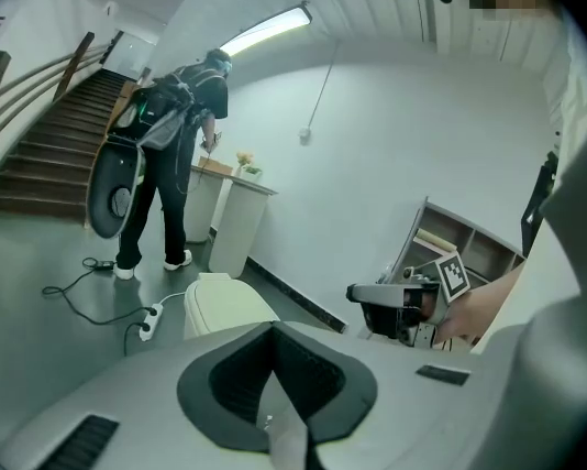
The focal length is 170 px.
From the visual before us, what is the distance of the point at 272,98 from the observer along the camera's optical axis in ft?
5.302

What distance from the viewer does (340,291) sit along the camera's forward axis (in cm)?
117.2

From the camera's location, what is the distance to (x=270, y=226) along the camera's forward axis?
152.1 centimetres

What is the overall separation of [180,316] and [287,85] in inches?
92.43

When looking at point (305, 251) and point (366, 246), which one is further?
point (305, 251)

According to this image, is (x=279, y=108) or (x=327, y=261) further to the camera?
(x=279, y=108)

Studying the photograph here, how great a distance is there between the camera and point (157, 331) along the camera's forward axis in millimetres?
549

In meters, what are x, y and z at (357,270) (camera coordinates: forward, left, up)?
(1.122, -0.449, -0.242)

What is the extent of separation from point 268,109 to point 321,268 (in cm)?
179.3

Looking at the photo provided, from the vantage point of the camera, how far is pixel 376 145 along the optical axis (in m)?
1.082

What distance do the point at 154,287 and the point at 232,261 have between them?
1.909 feet

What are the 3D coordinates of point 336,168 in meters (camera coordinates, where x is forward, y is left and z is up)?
(1.232, -0.340, 0.506)

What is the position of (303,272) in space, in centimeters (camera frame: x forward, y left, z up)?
(132.7, -8.7, -30.2)

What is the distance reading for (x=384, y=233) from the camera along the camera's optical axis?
1.049 meters

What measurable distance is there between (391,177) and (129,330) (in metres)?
1.701

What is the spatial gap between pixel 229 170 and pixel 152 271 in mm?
1112

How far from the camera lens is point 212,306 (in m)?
0.360

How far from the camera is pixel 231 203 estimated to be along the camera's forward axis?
1121 millimetres

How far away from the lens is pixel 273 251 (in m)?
1.493

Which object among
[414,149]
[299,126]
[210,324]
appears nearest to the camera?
[210,324]

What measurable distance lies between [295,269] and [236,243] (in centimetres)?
52.1

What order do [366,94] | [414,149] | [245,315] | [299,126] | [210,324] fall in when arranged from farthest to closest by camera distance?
1. [299,126]
2. [366,94]
3. [414,149]
4. [245,315]
5. [210,324]

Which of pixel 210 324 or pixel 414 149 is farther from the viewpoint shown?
pixel 414 149
